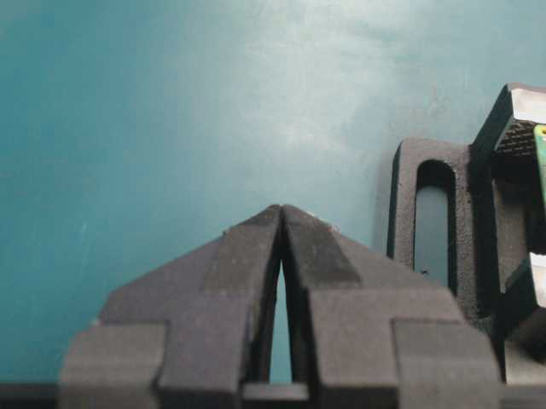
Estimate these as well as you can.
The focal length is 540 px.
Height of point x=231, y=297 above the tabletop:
13 centimeters.
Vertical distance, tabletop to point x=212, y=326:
13 centimeters.
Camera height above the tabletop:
19 centimeters.
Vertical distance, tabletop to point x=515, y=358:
3 centimeters.
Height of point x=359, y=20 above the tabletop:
0 centimeters.
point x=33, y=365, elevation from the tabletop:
0 centimeters.
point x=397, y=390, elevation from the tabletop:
14 centimeters.
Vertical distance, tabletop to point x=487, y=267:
2 centimeters.
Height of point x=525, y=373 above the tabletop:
3 centimeters.
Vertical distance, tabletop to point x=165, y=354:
13 centimeters.
